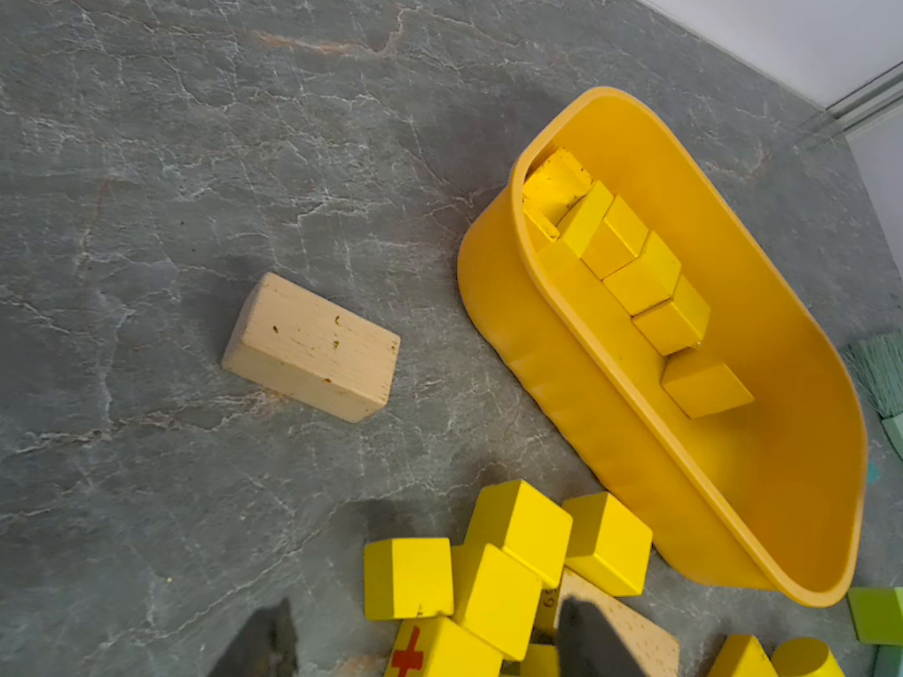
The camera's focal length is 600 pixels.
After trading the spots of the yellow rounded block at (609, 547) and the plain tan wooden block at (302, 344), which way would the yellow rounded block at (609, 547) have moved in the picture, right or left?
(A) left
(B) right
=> A
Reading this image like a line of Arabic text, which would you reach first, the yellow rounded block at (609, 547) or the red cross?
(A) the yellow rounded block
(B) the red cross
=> A
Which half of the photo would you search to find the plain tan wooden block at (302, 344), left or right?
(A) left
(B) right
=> A
